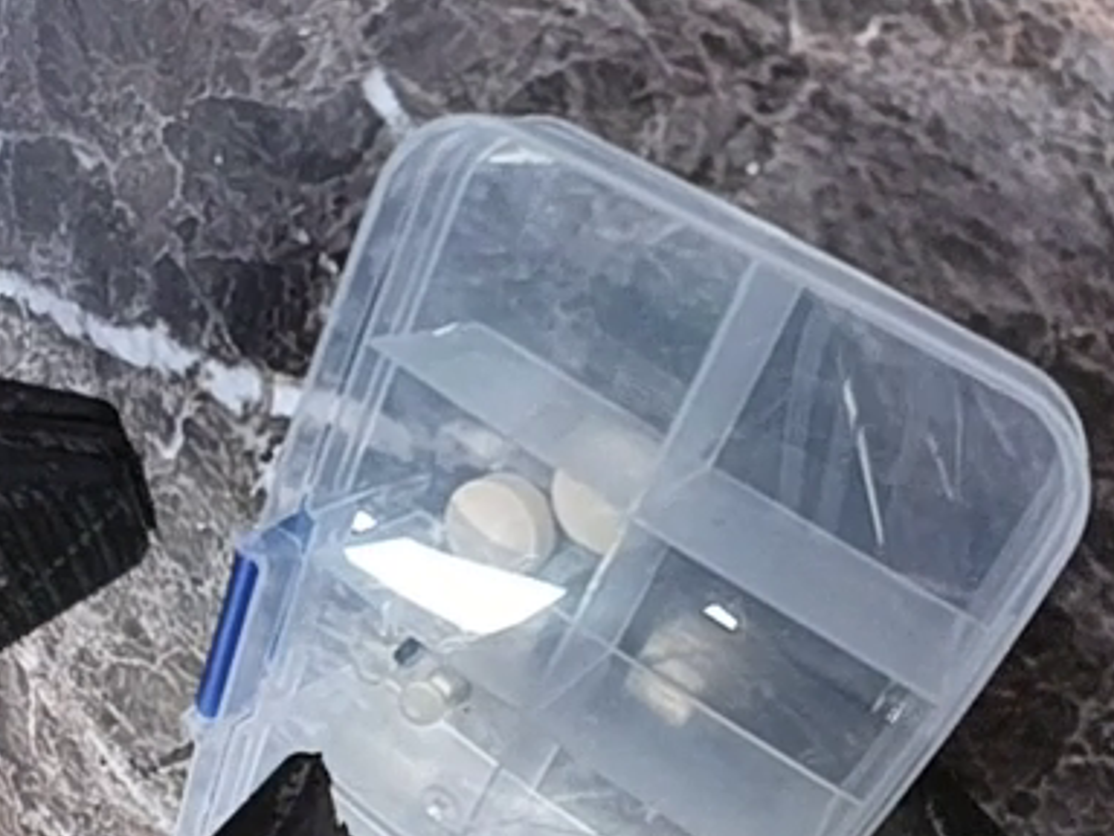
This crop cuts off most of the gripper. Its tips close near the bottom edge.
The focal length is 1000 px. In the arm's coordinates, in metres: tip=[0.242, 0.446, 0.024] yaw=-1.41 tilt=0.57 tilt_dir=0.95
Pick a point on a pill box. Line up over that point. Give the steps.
Pill box: at (781, 509)
Going straight down, the gripper lands at: (641, 765)
Gap right in the picture ≈ 0.015 m
Gap up in the picture ≈ 0.032 m
Picture right, in the arm's axes = (cos(yaw), sin(yaw)) = (cos(-1.41), sin(-1.41)) = (0.160, -0.987)
Picture up, in the arm's axes = (-sin(yaw), cos(yaw)) = (0.987, 0.160)
Move = gap right * picture right + gap up * picture up = 0.015 * (0.160, -0.987) + 0.032 * (0.987, 0.160) = (0.034, -0.010) m
Target = tip + move = (0.242, 0.446) + (0.034, -0.010) = (0.276, 0.436) m
Length of the move = sqrt(0.034^2 + (-0.010)^2) = 0.035 m
Already lined up (within 0.02 m)? 0.035 >= 0.02, so no
